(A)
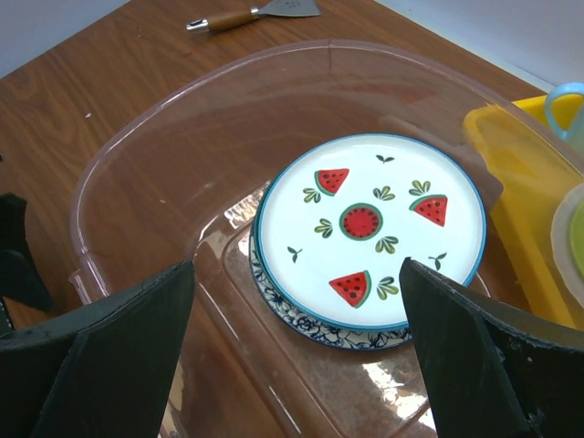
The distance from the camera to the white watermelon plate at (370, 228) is 34.1 centimeters.
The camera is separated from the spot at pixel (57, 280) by 44.6 centimeters.
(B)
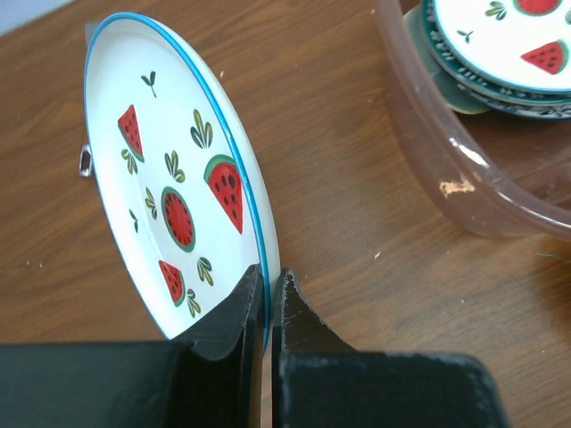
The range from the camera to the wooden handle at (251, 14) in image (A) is 60.1 centimeters.
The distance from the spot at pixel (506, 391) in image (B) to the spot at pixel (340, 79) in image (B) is 34.7 centimeters.
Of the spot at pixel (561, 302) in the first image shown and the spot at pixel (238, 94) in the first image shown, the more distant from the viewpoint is the spot at pixel (238, 94) in the first image shown.
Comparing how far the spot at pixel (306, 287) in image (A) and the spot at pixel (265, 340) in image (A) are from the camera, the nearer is the spot at pixel (306, 287) in image (A).
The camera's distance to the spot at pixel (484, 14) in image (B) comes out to 31.5 centimeters.
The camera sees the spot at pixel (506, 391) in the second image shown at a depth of 30.5 centimeters.
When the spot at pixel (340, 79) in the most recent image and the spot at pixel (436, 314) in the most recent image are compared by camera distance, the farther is the spot at pixel (340, 79) in the most recent image.
